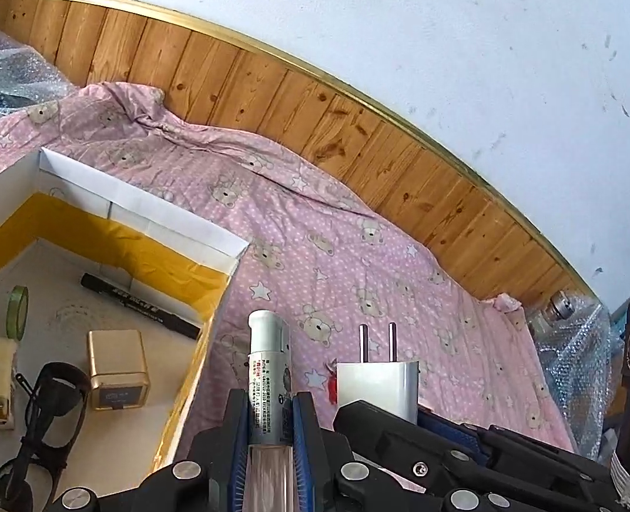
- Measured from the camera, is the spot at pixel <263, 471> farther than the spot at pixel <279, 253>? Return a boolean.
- False
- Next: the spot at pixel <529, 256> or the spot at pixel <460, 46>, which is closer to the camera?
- That's the spot at pixel <460, 46>.
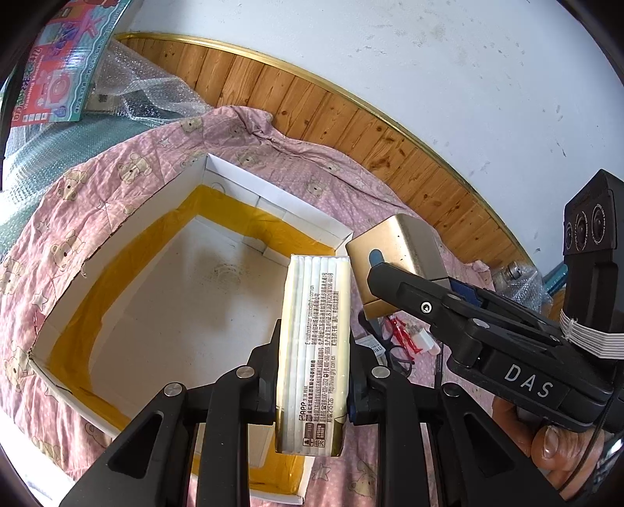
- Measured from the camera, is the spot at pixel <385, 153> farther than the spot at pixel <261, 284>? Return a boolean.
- True
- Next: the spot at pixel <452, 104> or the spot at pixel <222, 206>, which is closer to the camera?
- That's the spot at pixel <222, 206>.
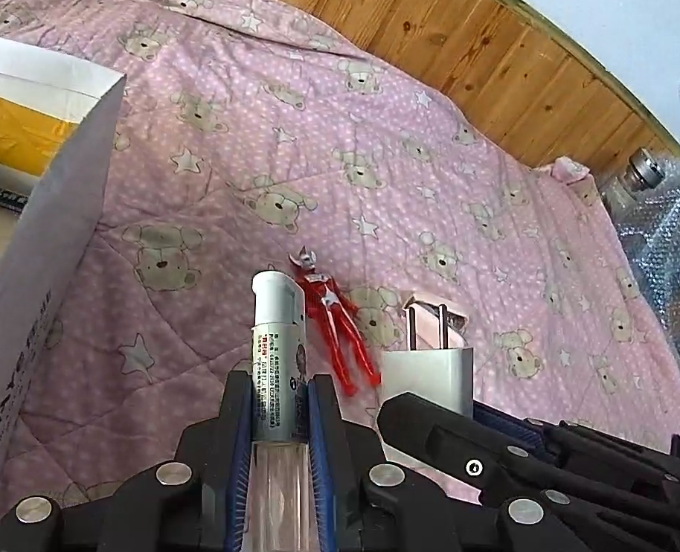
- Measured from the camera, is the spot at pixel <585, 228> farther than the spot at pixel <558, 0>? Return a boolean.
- True
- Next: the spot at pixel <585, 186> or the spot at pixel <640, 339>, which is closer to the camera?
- That's the spot at pixel <640, 339>.
